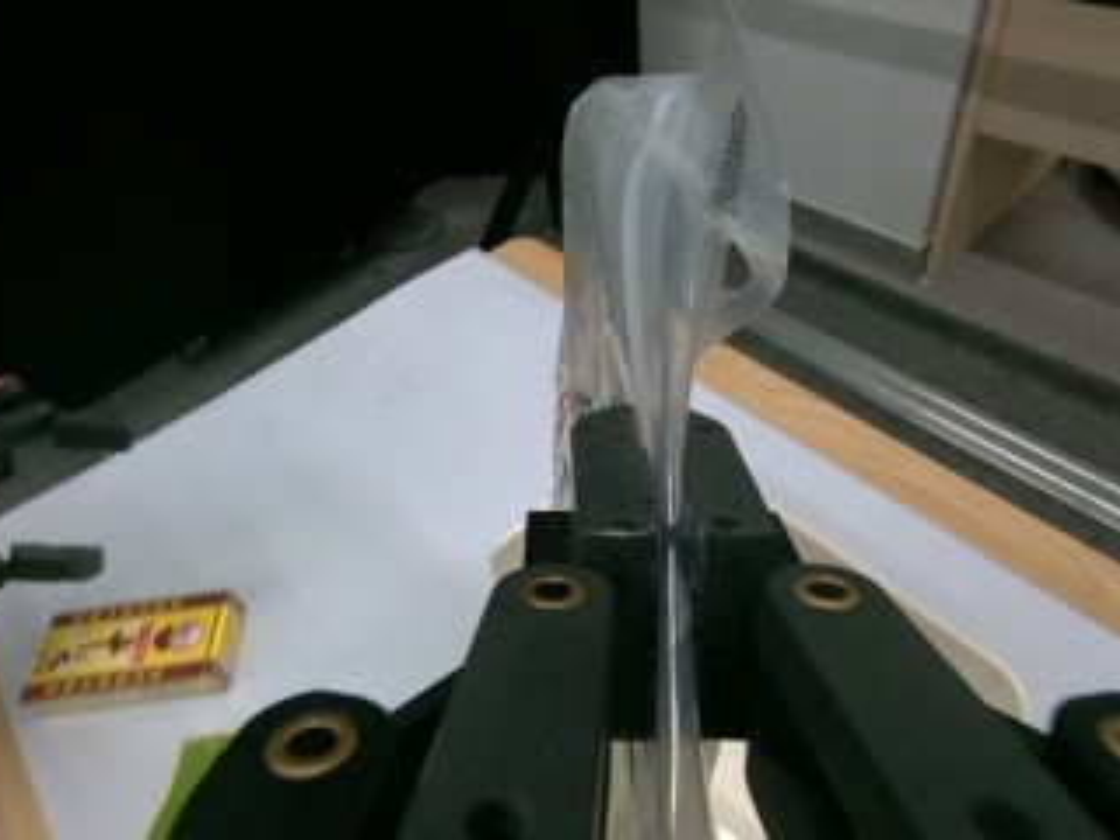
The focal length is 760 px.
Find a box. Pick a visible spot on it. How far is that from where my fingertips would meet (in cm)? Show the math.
Where the fingertips would meet: at (635, 463), depth ≈ 11.2 cm
Box: at (134, 645), depth ≈ 46.8 cm
Ahead = object depth − fingertip depth = 46.8 − 11.2 = 35.6 cm
Right of the fingertips ≈ -28.2 cm
Down from the fingertips ≈ 13.4 cm
Straight-line distance = √(ahead² + right² + down²) = √(35.6² + (-28.2)² + 13.4²) = 47.4 cm
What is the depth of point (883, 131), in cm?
142.6
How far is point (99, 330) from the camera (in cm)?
139.9
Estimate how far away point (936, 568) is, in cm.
46.0
